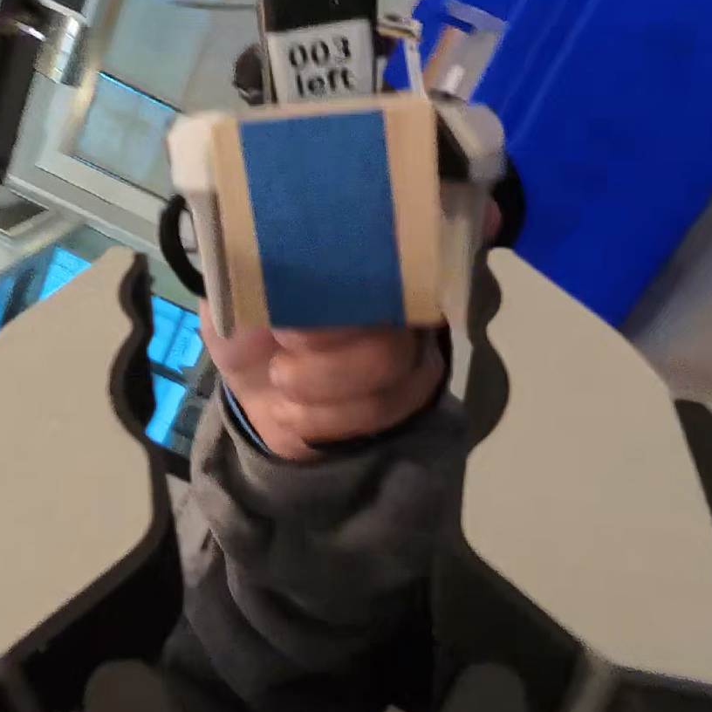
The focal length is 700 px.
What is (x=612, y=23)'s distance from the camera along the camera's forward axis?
308 millimetres

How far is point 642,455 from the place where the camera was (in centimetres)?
8.5

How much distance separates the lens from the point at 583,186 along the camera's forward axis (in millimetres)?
342

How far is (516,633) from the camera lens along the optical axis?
71 millimetres

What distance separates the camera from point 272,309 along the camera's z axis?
5.09 inches

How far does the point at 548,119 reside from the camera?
32.5cm

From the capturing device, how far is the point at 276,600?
0.418 m

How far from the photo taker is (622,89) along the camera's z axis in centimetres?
32.2

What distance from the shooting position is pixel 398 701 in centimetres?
55.7
